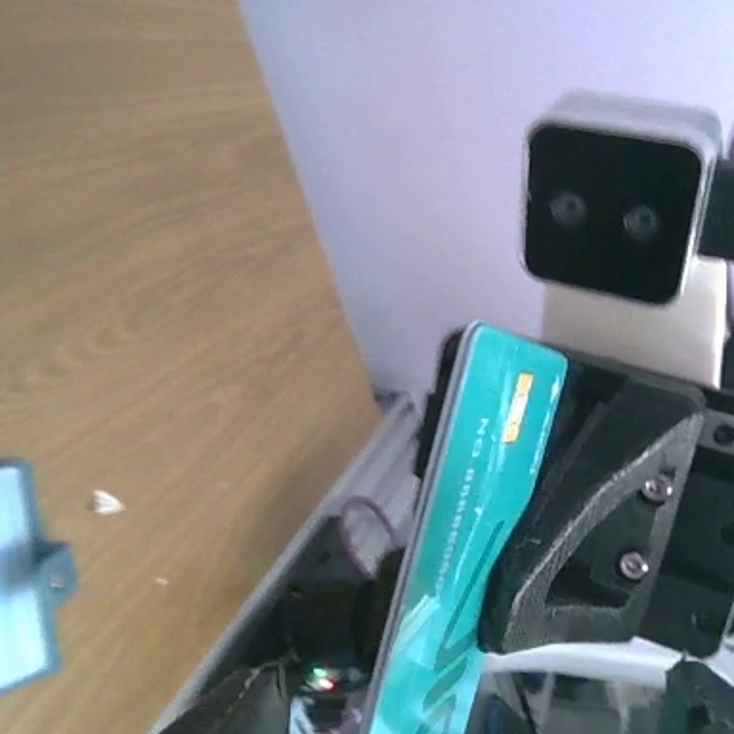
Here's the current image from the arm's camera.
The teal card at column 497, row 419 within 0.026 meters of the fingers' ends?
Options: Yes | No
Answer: No
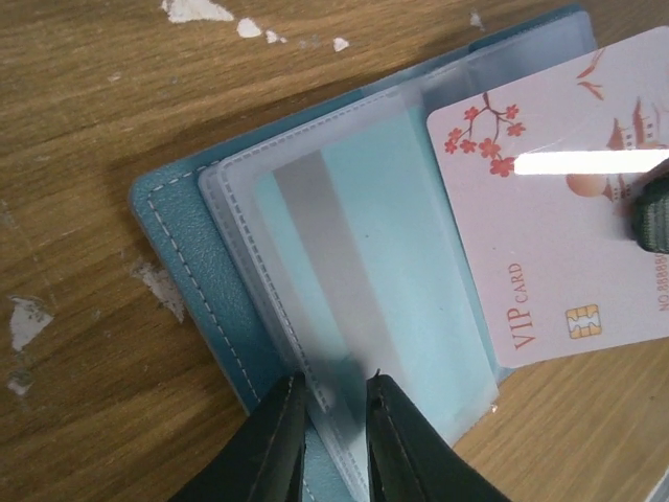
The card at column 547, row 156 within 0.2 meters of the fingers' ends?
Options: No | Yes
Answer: Yes
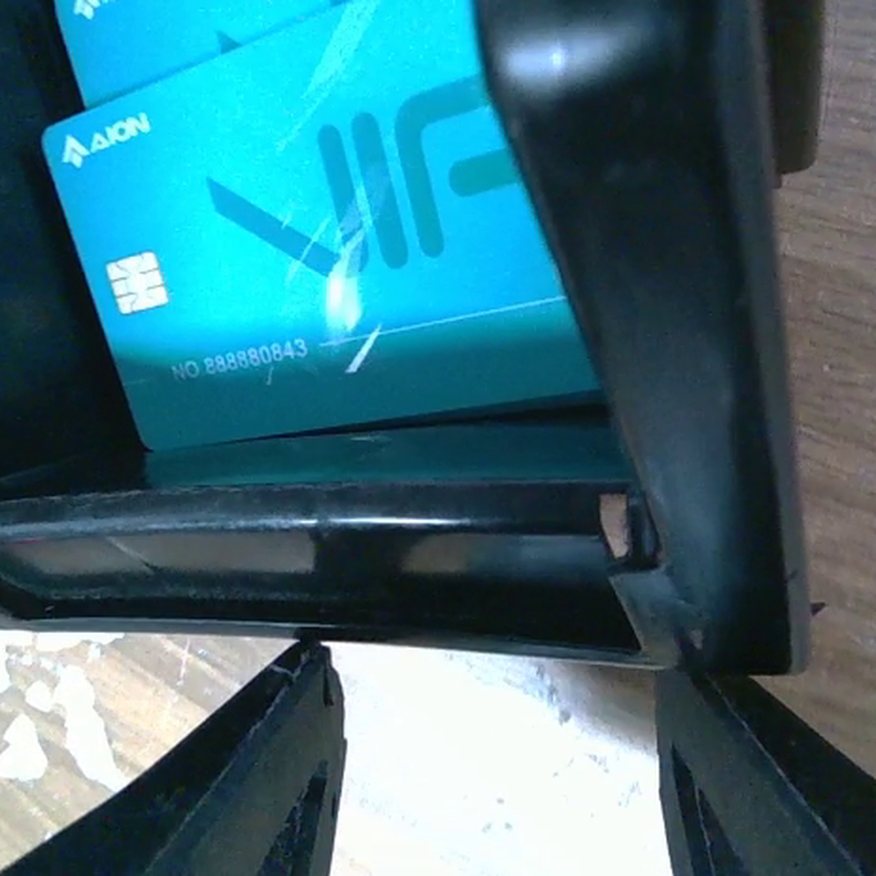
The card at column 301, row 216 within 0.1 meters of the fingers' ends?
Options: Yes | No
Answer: Yes
